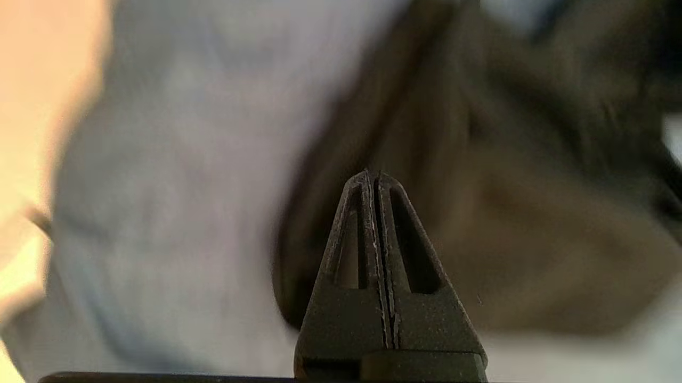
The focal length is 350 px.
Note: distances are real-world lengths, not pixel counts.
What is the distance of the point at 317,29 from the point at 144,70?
13.4 centimetres

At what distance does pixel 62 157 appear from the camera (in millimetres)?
260

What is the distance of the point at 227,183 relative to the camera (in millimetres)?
263

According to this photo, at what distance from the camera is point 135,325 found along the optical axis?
0.28m

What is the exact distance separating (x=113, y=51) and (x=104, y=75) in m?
0.02

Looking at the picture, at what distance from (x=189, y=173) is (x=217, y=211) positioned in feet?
0.12

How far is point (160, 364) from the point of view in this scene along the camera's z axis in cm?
27.8

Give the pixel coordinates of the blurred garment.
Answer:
[532,240]

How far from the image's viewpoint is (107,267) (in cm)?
26.9

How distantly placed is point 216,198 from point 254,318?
10.9 centimetres

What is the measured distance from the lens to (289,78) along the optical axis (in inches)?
10.89

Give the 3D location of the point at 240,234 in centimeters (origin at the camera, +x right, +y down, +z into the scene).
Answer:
(-8.0, 3.2, 27.3)

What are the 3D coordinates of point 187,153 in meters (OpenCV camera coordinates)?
(-0.114, -0.031, 0.255)

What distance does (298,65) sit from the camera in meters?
0.28

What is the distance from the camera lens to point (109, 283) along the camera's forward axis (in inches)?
10.67
